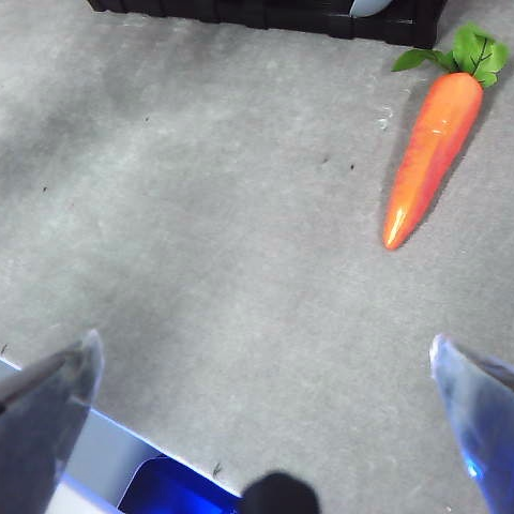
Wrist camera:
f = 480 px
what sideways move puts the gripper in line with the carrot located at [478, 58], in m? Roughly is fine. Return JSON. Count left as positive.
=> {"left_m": -0.16}
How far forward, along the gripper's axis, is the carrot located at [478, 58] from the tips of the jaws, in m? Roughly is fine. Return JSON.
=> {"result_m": 0.28}
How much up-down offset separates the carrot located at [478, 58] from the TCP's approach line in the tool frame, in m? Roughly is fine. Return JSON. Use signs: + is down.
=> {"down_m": -0.08}
